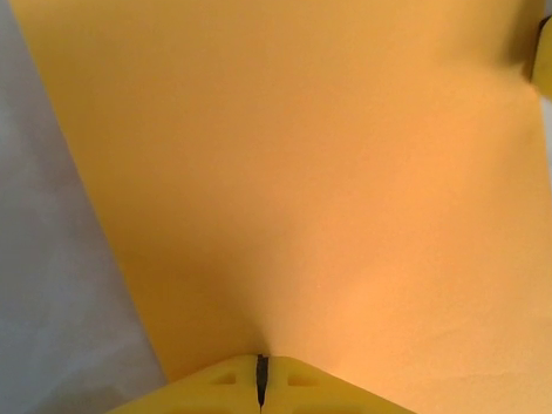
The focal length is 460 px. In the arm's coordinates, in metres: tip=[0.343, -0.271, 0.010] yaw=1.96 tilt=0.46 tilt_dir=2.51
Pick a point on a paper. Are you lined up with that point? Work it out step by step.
Paper: at (300, 137)
Spot straight below the gripper: (259, 377)
Offset right in the image ≈ 0.007 m
Offset up in the image ≈ 0.049 m
Image right, in the arm's axes = (cos(yaw), sin(yaw)) = (cos(1.96), sin(1.96)) = (-0.379, 0.925)
Image up, in the arm's axes = (-sin(yaw), cos(yaw)) = (-0.925, -0.379)
Move = offset right × image right + offset up × image up = 0.007 × (-0.379, 0.925) + 0.049 × (-0.925, -0.379) = (-0.048, -0.012) m
New position = tip + move = (0.343, -0.271) + (-0.048, -0.012) = (0.295, -0.283) m
Length of the move = √((-0.048)² + (-0.012)²) = 0.049 m
Lined up (within 0.02 m)? 0.049 ≥ 0.02, so no
